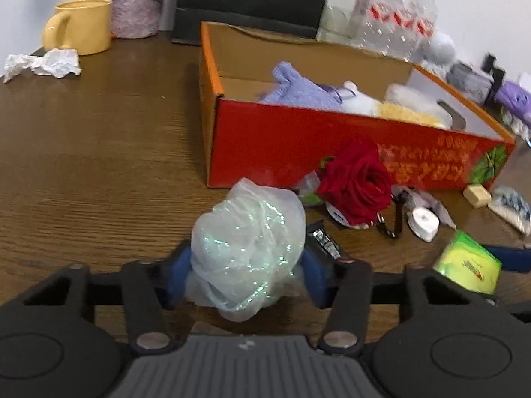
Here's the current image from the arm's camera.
If the photo were flipped horizontally, which side would the yellow mug be on, right or left? right
If this photo were cropped to just its right half, would most of the yellow mug survive the crop? no
